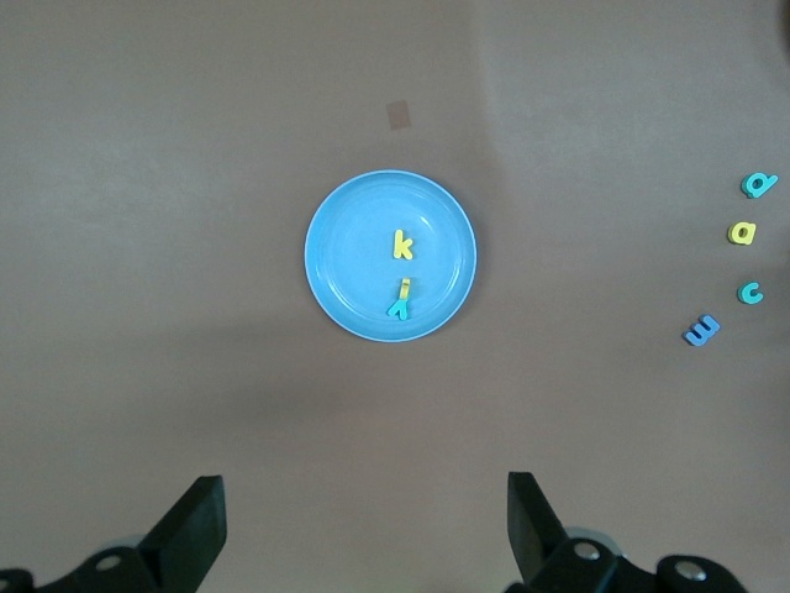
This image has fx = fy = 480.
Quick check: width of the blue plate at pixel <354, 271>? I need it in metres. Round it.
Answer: About 0.20 m.
